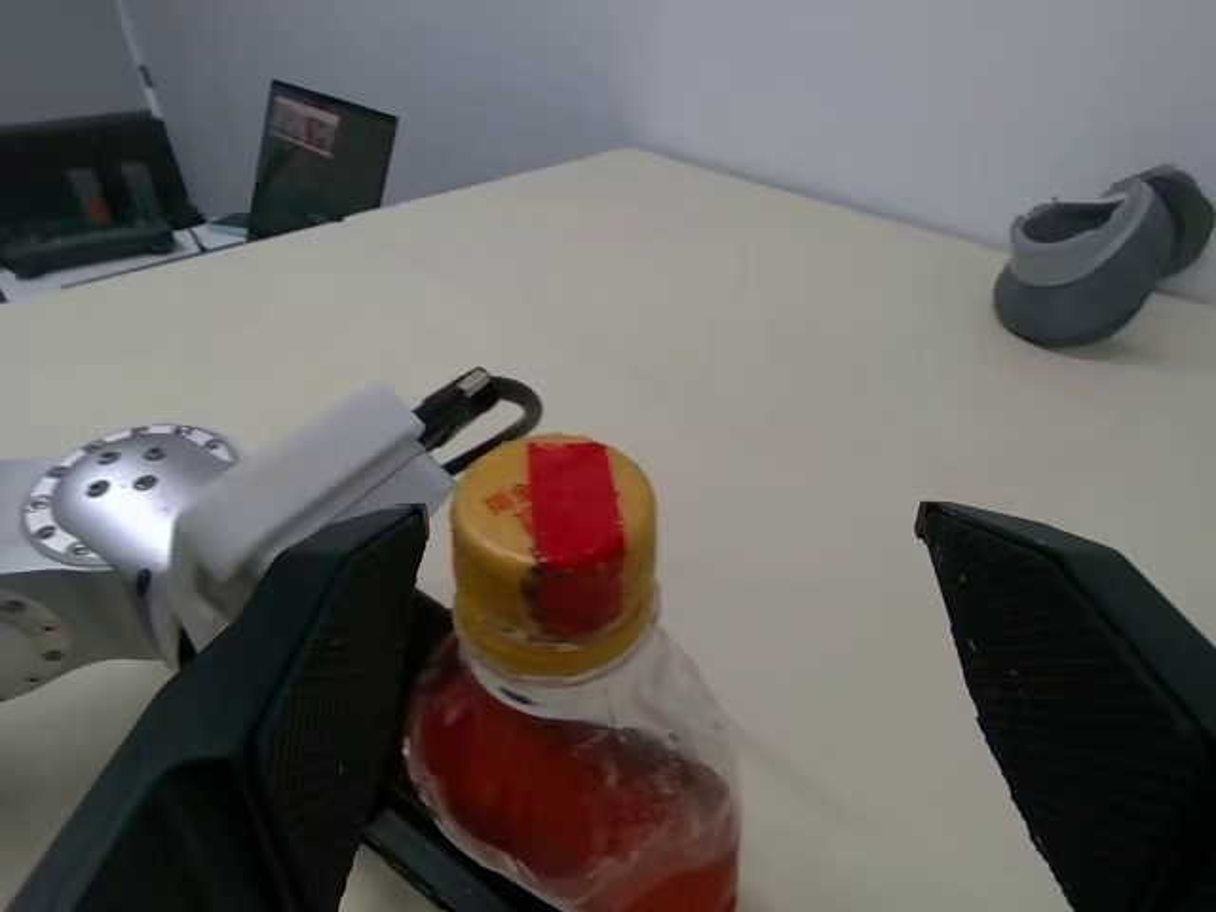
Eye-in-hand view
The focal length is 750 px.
In the real world, how wide is the yellow cap @ (551, 512)?
a: 0.6 centimetres
b: 1.0 centimetres
c: 2.7 centimetres
d: 1.6 centimetres
Answer: c
